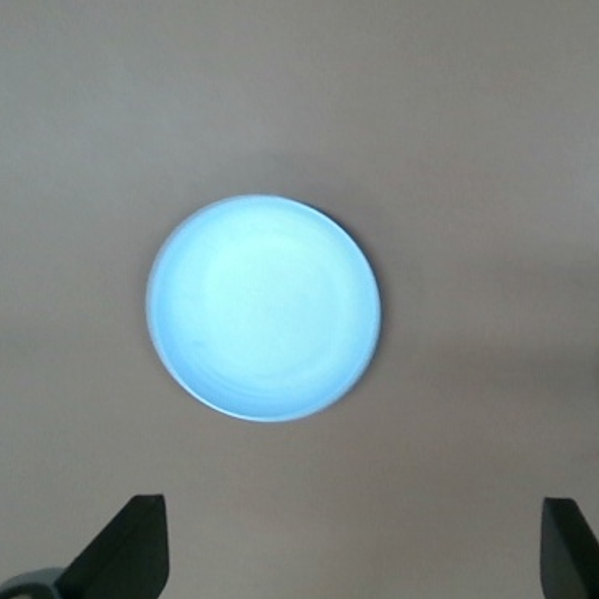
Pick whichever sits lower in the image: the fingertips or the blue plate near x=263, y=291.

the fingertips

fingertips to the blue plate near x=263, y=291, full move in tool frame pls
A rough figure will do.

left by 11 centimeters, then up by 3 centimeters, then forward by 41 centimeters

